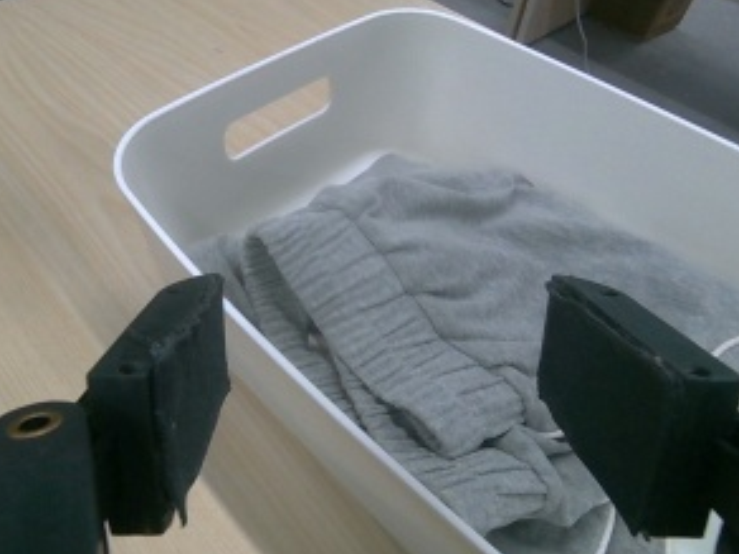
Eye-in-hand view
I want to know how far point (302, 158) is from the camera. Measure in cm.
About 30.3cm
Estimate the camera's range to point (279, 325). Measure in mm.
About 239mm
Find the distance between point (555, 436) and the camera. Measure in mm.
About 212mm
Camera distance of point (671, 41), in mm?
About 1726mm
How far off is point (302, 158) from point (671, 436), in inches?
About 10.2in
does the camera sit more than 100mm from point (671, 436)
No
